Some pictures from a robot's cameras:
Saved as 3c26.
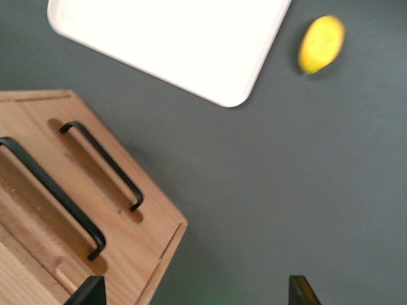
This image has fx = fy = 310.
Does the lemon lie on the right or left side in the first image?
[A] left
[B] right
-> [B] right
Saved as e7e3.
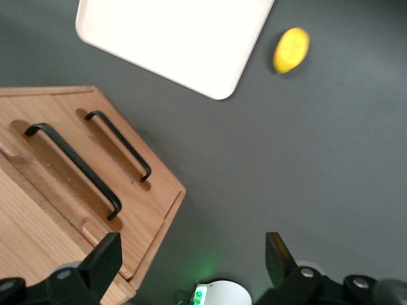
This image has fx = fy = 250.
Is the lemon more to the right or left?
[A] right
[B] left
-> [A] right
